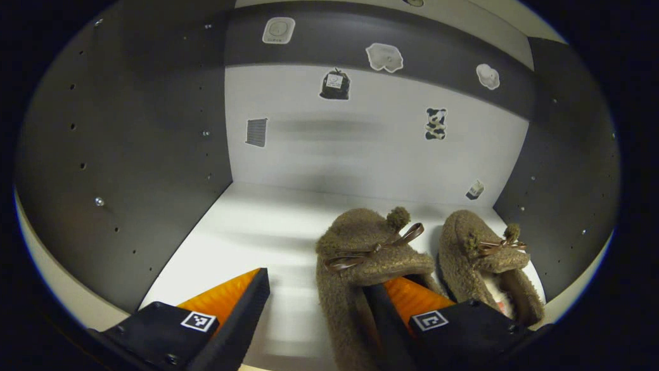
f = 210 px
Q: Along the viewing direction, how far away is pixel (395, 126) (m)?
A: 0.255 m
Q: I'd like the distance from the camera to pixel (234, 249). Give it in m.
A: 0.197 m
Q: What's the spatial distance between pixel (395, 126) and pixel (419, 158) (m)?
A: 0.070 m
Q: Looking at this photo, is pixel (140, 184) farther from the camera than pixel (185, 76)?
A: no
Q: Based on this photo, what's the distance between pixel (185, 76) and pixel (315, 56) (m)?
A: 0.154 m
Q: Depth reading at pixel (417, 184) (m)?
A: 0.315 m
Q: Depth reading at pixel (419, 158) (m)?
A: 0.284 m
